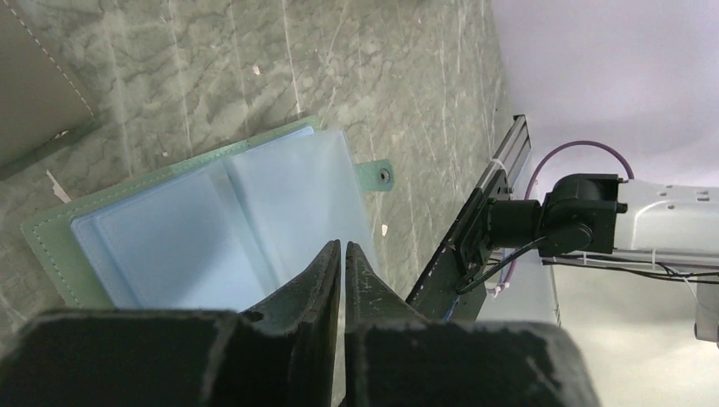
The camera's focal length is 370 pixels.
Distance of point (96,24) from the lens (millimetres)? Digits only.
149
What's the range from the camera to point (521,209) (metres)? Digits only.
0.444
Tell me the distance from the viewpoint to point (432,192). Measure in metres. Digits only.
0.382
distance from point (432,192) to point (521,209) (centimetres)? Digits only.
13.6
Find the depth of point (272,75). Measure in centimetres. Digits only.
22.1
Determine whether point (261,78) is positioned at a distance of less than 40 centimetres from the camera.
Yes
